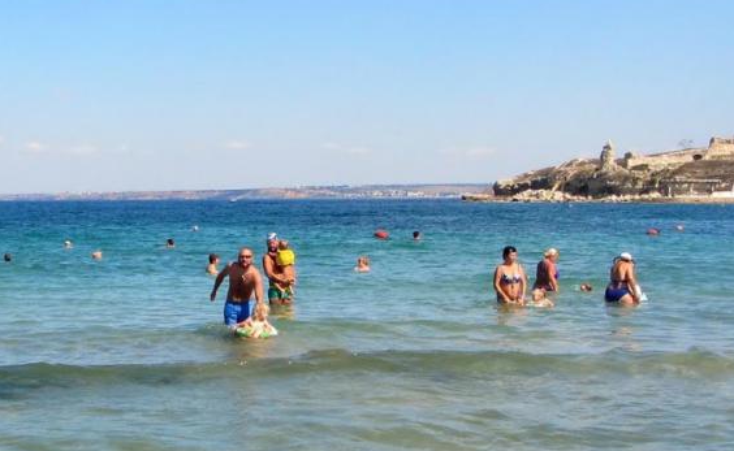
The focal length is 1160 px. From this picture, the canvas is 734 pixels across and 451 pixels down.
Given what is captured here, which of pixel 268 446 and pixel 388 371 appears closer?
pixel 268 446

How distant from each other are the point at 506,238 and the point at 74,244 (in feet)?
79.2

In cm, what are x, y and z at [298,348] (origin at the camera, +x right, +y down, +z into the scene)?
(-107, 191, 1794)

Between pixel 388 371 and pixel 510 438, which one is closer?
pixel 510 438

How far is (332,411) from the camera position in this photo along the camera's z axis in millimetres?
12769

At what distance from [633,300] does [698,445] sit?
14.0 metres

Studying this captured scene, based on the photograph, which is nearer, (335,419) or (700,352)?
(335,419)

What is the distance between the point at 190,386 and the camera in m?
14.3

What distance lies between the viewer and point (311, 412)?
12654 millimetres

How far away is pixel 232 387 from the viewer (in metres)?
14.3

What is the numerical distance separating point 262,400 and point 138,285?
18430 millimetres

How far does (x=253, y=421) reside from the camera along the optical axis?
12059 millimetres

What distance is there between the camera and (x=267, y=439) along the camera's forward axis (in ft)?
36.5

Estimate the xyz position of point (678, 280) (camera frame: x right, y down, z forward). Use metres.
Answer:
(8.39, 1.50, 33.04)

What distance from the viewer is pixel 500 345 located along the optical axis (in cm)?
1862

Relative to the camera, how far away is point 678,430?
11.9m

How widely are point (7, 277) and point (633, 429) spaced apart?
25.5 meters

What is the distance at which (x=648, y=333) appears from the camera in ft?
66.4

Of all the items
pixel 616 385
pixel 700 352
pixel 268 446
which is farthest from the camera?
pixel 700 352

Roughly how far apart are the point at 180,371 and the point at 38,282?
57.4 ft

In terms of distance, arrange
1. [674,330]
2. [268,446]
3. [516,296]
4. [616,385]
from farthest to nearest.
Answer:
[516,296] → [674,330] → [616,385] → [268,446]

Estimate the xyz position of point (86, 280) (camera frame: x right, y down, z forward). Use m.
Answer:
(-8.10, 1.59, 32.91)

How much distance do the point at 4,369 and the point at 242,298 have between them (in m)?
5.08
